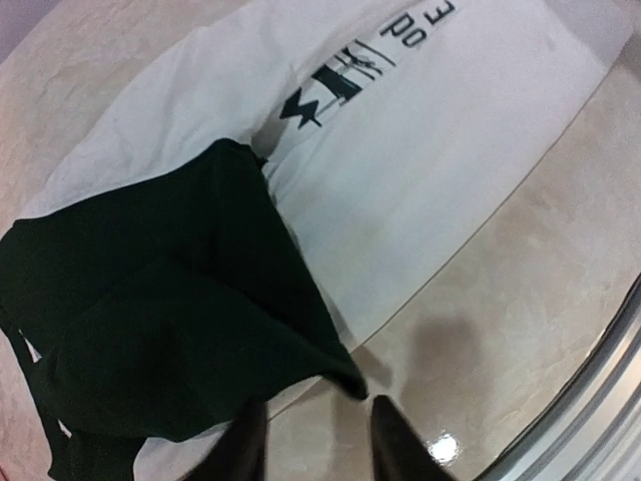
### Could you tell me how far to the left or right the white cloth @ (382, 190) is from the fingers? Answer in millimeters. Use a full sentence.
Measured left/right from the fingertips, the white cloth @ (382, 190) sits 34 millimeters to the right.

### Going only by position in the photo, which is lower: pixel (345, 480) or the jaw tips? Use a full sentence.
Pixel (345, 480) is lower in the photo.

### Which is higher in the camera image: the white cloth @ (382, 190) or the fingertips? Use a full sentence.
In the camera image, the white cloth @ (382, 190) appears higher than the fingertips.

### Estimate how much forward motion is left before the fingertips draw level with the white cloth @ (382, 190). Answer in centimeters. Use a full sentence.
Along the gripper's pointing direction, the white cloth @ (382, 190) lies ahead of the fingertips by 11.4 centimeters.

